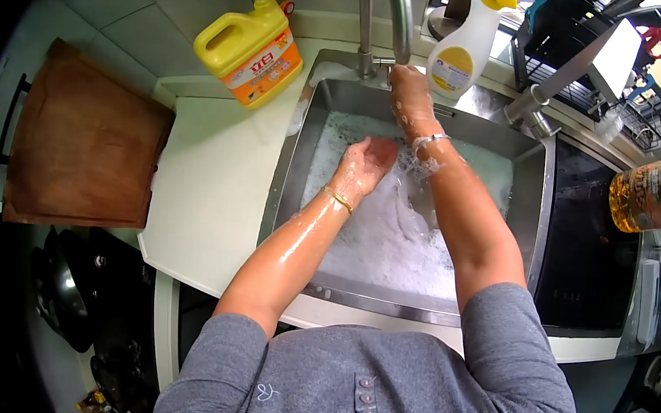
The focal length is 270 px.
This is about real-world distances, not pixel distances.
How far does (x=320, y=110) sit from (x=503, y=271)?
21.44 inches

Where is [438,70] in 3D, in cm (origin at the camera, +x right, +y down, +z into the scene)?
(18.1, -24.3, 39.3)

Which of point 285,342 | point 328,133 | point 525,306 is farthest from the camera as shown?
point 328,133

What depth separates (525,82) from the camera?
0.35 m

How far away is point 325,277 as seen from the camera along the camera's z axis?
0.53 m

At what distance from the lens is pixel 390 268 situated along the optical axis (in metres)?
0.58

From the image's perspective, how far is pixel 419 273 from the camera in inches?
22.35

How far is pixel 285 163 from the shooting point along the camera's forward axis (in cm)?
48.6

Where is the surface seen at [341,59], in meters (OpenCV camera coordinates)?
(0.014, -0.309, 0.496)

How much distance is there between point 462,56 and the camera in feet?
1.07

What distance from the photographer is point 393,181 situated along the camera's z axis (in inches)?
23.93

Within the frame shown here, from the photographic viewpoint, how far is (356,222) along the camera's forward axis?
61.0 centimetres

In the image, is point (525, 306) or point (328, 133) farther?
point (328, 133)

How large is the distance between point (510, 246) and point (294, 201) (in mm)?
473

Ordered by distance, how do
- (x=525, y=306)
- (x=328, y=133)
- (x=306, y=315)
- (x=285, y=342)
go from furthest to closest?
(x=328, y=133)
(x=306, y=315)
(x=285, y=342)
(x=525, y=306)

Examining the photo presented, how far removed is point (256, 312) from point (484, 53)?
18.89 inches

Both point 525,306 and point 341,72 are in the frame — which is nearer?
point 525,306

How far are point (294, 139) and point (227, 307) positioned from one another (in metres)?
0.33

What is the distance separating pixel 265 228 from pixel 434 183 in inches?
12.08

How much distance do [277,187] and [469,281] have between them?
14.09 inches

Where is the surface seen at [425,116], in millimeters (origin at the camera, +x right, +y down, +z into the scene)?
(140, -139, 366)

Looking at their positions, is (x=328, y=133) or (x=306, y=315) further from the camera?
(x=328, y=133)

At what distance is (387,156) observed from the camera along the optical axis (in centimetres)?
45.7
